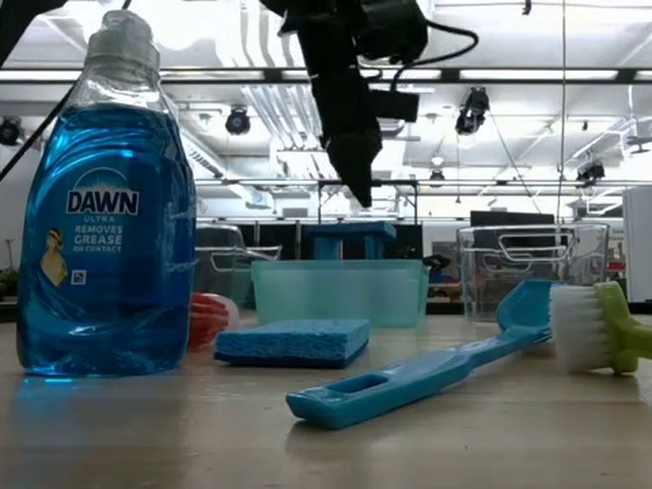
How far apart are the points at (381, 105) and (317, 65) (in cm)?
7.7
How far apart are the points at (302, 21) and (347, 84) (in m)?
0.074
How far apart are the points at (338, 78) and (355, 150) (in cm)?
9.2
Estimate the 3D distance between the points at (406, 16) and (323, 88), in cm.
11.5
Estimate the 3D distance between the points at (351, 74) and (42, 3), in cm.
30.8
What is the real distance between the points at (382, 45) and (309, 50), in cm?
7.8
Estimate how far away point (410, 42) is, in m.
0.482
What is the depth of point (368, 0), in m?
0.479
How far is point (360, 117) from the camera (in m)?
0.481
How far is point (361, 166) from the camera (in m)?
0.503
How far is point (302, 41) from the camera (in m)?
0.458
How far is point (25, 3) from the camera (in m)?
0.419
